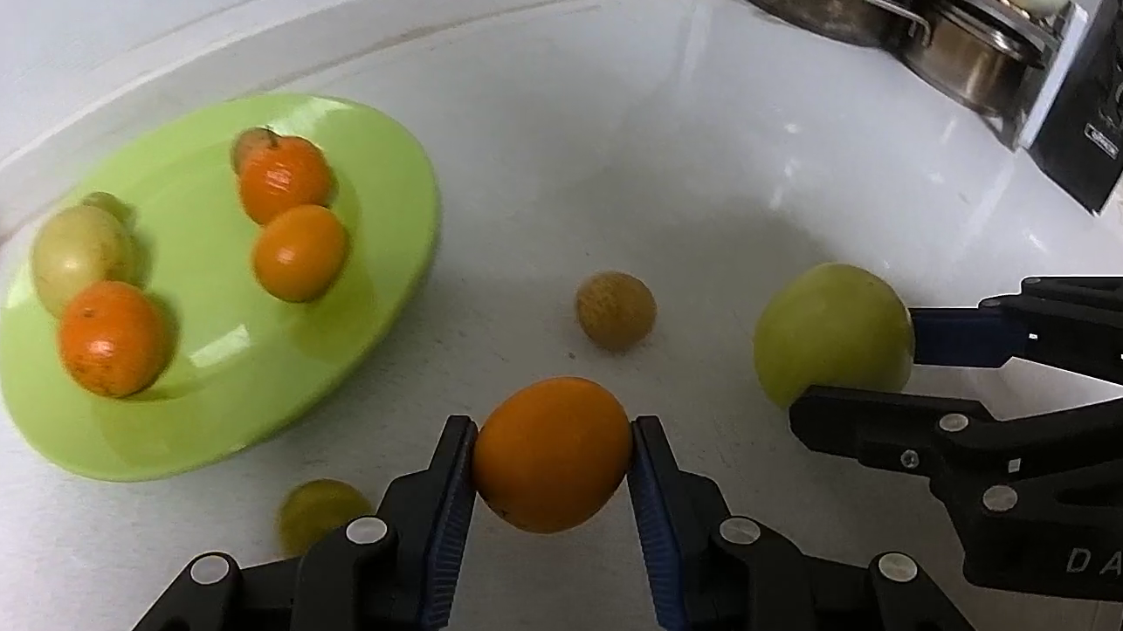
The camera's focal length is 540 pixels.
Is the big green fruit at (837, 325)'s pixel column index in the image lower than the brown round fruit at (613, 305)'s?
No

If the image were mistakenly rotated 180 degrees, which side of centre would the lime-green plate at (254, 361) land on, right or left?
Right

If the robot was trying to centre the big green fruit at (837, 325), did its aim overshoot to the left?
Yes

